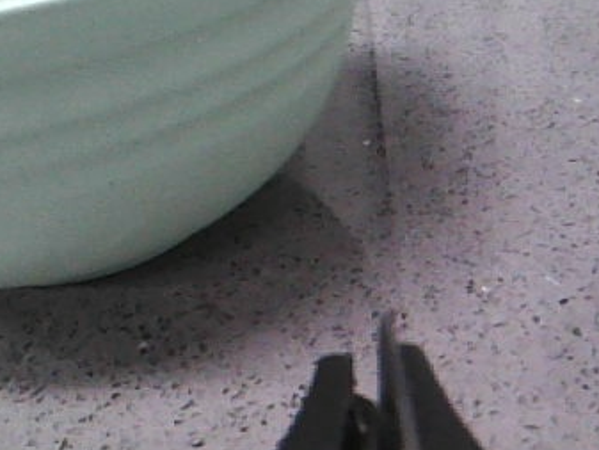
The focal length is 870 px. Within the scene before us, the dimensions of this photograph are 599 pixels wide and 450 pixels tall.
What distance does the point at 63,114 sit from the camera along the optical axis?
0.168 metres

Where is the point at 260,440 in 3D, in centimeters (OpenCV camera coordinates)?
(-0.8, 4.6, 19.3)

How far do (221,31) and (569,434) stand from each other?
10.9 centimetres

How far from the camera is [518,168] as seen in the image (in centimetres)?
26.9

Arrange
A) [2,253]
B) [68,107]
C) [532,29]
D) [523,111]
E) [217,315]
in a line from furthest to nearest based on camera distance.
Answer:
[532,29] → [523,111] → [217,315] → [2,253] → [68,107]

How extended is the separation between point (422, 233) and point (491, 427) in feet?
0.239

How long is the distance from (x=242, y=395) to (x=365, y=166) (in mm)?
102

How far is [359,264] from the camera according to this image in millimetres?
239

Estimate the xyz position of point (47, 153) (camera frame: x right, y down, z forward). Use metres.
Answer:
(-0.049, -0.014, 0.174)

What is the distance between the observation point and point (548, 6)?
37.2cm

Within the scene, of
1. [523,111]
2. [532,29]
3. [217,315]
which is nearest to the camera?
[217,315]

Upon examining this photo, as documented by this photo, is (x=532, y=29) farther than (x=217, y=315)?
Yes

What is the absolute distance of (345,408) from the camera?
0.318ft

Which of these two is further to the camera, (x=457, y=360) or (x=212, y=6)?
(x=457, y=360)

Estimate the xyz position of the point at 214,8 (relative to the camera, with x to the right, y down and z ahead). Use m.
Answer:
(-0.017, -0.042, 0.169)

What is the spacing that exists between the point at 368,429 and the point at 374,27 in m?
0.301

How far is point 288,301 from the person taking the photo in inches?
9.06

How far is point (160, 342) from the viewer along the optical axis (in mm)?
224

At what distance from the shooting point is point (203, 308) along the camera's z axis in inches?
9.17

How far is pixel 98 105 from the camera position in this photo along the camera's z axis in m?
0.170

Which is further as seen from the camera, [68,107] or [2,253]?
[2,253]

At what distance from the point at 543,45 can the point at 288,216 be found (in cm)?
14.3

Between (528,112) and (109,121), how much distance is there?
0.557ft
